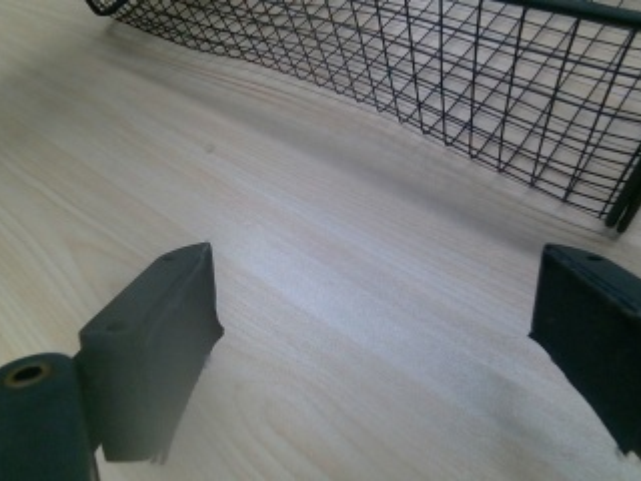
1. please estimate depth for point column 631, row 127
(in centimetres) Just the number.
16.7
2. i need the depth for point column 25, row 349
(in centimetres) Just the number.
18.7
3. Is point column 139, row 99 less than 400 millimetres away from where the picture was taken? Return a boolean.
True
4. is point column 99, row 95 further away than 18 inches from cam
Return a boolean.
False
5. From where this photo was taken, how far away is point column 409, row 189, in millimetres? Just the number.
180
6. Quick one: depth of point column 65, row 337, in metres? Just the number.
0.185
